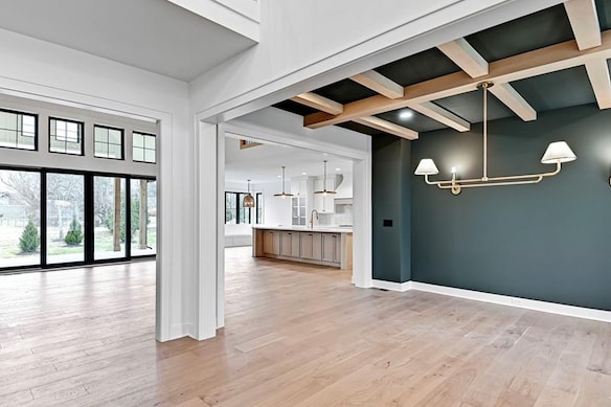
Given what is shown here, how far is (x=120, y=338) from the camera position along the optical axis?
375cm

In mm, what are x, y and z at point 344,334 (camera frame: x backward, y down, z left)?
(-3834, 1399, -421)

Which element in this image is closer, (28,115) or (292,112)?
(292,112)

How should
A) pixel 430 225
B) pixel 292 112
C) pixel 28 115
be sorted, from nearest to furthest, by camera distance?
pixel 292 112 → pixel 430 225 → pixel 28 115

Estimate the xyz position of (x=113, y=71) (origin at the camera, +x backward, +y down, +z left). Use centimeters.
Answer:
(-342, -124, 181)

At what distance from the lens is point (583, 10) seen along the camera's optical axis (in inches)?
90.8

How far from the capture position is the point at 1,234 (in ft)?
24.7

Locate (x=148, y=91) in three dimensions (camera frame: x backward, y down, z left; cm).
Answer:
(-365, -113, 158)

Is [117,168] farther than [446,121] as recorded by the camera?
Yes

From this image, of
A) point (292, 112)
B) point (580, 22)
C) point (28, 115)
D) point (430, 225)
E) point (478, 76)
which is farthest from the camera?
point (28, 115)

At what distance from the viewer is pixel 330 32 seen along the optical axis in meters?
2.43

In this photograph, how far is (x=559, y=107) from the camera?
459 cm

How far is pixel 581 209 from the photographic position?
4.47 metres

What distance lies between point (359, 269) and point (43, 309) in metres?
4.70

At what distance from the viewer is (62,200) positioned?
8.27m

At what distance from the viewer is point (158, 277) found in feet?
12.4

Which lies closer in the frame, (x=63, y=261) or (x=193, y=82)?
(x=193, y=82)

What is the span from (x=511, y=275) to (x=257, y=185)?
11406mm

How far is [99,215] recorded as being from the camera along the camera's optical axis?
8794 millimetres

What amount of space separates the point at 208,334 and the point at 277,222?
10.7 meters

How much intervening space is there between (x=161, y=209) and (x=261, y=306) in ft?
6.78

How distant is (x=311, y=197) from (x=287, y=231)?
3119 mm

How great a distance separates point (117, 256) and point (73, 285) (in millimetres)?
2778
